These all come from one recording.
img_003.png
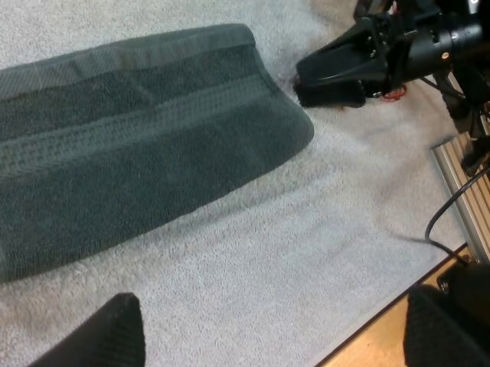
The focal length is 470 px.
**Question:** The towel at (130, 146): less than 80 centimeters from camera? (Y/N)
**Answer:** Y.

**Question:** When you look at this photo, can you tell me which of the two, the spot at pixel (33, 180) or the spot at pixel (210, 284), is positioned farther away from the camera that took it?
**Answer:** That's the spot at pixel (210, 284).

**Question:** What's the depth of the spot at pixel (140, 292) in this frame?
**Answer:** 33.0 centimeters or so.

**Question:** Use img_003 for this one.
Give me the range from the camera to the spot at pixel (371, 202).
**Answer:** Somewhere near 49.0 centimeters.

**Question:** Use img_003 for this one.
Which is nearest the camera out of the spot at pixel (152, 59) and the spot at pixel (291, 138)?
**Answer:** the spot at pixel (152, 59)

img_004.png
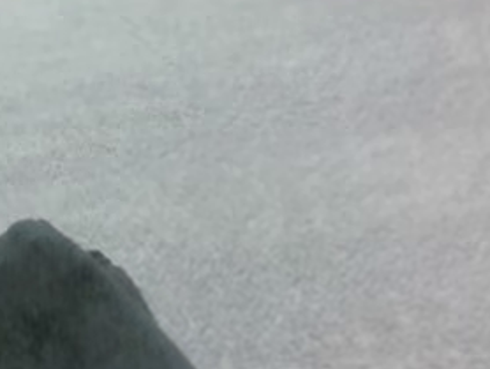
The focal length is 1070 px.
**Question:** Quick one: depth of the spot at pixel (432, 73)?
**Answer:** Around 62.8 centimeters.

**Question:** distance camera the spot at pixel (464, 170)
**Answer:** Close to 56.6 centimeters.

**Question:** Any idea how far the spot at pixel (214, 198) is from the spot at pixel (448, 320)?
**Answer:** Best guess: 13.7 centimeters.

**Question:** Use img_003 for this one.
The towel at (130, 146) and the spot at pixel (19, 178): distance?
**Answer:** Approximately 8.1 centimeters.

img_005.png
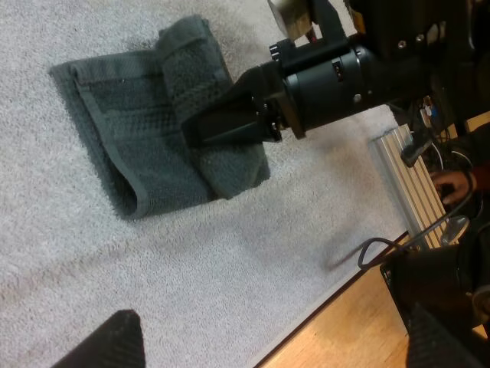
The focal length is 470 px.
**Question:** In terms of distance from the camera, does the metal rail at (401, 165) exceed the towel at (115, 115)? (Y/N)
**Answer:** Y.

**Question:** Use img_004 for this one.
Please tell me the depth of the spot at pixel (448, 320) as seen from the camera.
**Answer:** Around 49.1 centimeters.

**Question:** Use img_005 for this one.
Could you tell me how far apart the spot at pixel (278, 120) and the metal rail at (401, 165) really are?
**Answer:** Straight line: 29.8 centimeters.

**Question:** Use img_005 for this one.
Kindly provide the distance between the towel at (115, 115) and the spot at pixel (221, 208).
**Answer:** Roughly 11.6 centimeters.

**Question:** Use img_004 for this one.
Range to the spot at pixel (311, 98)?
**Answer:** Looks like 61.9 centimeters.

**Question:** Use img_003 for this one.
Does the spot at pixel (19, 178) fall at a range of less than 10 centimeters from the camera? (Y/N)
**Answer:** N.

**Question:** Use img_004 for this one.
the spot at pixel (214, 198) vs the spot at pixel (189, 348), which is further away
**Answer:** The spot at pixel (214, 198) is further away.

